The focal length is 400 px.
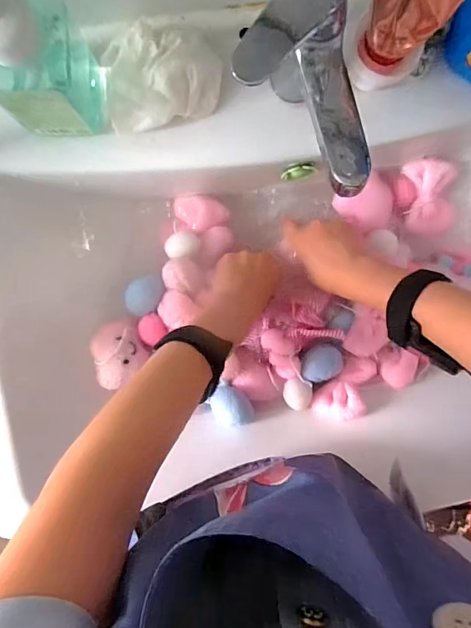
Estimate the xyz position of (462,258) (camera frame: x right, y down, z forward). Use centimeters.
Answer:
(28.3, -6.9, 49.7)

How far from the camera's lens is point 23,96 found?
1.061 ft

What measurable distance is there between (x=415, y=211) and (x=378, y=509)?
1.180ft

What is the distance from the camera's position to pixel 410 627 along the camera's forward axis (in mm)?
165

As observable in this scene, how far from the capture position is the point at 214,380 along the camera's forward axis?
1.129 ft

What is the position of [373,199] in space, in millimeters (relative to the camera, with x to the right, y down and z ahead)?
(161, -133, 465)

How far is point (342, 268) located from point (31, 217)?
0.330 meters

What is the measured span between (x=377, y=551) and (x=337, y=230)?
12.34 inches

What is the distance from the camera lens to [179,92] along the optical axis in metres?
0.357

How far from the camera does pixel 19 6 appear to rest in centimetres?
26.2

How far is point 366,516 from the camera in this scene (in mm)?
243

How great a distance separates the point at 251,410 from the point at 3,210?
13.12 inches

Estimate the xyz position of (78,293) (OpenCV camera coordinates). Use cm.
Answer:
(-17.9, -2.3, 45.6)

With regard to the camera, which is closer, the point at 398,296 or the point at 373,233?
the point at 398,296

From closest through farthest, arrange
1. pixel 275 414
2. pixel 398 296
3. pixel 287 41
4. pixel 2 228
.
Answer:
pixel 287 41, pixel 398 296, pixel 2 228, pixel 275 414

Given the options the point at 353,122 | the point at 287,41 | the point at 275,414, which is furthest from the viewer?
the point at 275,414

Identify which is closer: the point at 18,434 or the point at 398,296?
the point at 398,296

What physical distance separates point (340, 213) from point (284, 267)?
0.097 m

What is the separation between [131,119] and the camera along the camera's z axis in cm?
37.3

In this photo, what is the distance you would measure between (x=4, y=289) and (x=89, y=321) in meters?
0.094

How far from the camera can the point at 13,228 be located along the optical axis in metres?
0.407

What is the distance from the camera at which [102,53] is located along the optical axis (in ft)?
1.239

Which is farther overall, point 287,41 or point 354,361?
point 354,361
